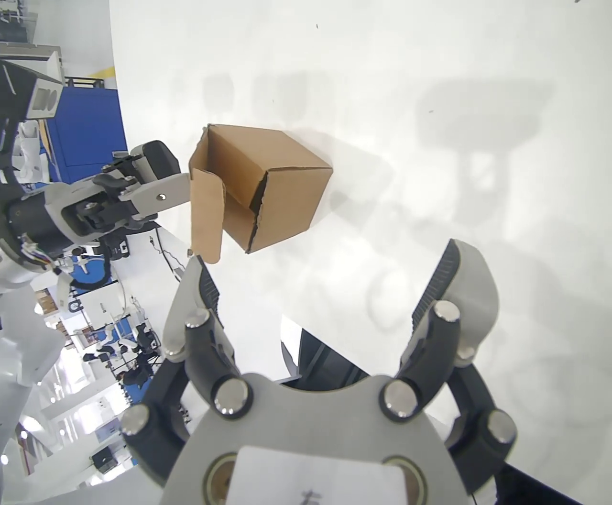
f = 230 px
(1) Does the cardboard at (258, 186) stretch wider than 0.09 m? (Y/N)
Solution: Y
